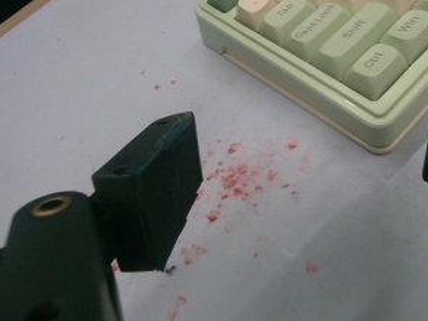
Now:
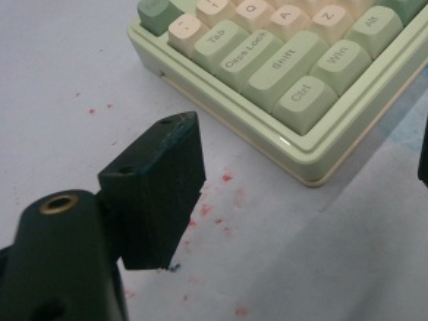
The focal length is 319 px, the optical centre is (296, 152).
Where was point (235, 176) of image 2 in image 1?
[300, 144]
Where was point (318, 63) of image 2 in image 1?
[389, 32]
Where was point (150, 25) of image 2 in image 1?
[218, 2]
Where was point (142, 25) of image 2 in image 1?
[210, 3]
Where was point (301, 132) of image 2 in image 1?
[373, 98]
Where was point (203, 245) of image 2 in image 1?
[271, 207]
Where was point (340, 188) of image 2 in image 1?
[408, 155]
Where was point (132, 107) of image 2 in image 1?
[195, 83]
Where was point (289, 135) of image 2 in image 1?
[361, 101]
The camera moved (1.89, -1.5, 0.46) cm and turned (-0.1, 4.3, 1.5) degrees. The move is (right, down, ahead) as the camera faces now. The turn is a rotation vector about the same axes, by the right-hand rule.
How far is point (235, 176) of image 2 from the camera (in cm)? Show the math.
In image 1: (300, 144)
Lens distortion: small
Without the rotation = (300, 144) rotated by (0.1, -4.3, -1.5) degrees = (276, 144)
Shift in x = 276 - 235 = 41 px
Pixels from centre = 276 - 296 = -20 px
Depth = (focal length × move right - pixels from centre × move ahead) / shift = (319 × 1.89 - (-20) × 0.46) / 41 = (602.91 - (-9.2)) / 41 = 612.11 / 41 = 14.9 cm
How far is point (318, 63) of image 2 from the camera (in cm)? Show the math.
In image 1: (389, 32)
Lens distortion: small
Without the rotation = (389, 32) rotated by (0.1, -4.3, -1.5) degrees = (360, 32)
Shift in x = 360 - 318 = 42 px
Pixels from centre = 360 - 296 = 64 px
Depth = (focal length × move right - pixels from centre × move ahead) / shift = (319 × 1.89 - 64 × 0.46) / 42 = (602.91 - 29.44) / 42 = 573.47 / 42 = 13.7 cm
